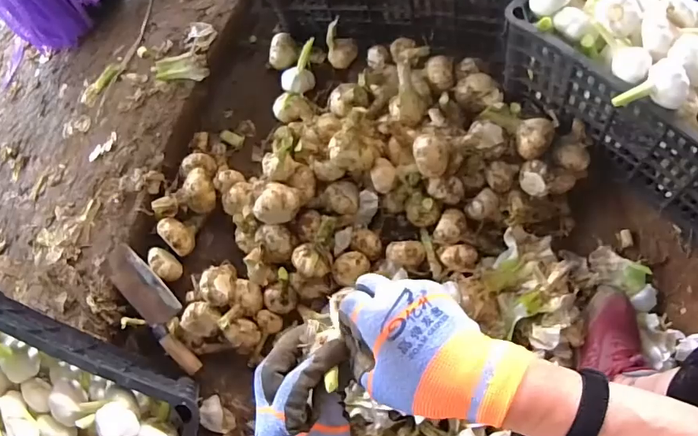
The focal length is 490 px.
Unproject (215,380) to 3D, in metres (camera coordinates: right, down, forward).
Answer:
(-0.214, 0.250, 0.713)

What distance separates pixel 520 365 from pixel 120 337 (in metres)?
0.653

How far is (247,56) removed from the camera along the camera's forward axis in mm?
914

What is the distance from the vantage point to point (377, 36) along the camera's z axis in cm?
82.3

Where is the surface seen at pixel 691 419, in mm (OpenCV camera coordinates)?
(228, 136, 246)

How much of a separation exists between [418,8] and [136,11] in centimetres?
58.8

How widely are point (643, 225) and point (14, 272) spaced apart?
1083 millimetres

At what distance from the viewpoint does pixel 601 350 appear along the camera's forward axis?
553mm

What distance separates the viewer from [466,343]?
0.307m

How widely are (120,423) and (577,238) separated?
672 mm

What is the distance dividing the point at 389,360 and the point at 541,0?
506 millimetres

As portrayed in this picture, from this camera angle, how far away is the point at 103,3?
902 mm

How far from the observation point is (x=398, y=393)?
0.302 metres

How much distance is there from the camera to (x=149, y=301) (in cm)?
70.8

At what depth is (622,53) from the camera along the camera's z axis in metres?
0.508

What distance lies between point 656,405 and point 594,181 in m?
0.479

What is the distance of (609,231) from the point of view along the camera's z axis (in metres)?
0.667

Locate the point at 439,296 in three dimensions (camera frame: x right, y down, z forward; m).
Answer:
(0.062, 0.054, 0.330)
